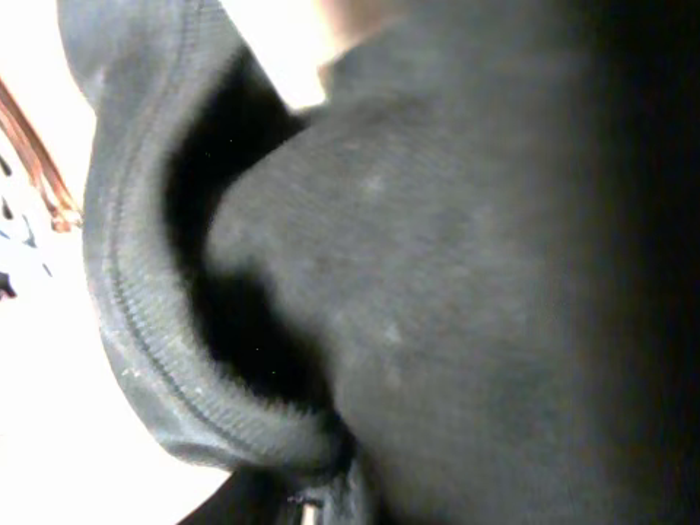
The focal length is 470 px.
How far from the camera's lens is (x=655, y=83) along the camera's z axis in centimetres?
6.9

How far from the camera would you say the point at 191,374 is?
0.079 m

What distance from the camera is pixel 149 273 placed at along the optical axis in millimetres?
79

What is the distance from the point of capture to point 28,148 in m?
0.504

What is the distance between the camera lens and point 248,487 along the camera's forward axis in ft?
0.208

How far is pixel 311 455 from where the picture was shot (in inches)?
2.95
